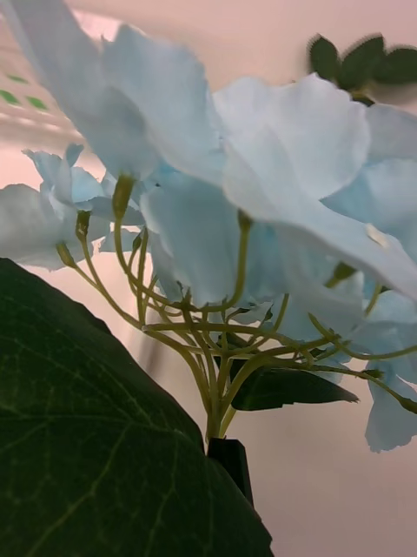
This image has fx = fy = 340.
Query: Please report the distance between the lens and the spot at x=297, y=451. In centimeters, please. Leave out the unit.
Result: 30.1
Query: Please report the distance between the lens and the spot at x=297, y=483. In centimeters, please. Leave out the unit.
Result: 30.0
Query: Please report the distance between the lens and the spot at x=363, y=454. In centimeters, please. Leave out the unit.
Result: 29.9
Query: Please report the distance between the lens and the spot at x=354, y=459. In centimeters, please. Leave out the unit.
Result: 29.9
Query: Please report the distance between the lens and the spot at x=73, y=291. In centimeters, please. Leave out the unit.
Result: 30.6
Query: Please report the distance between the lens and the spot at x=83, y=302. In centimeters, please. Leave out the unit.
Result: 30.6
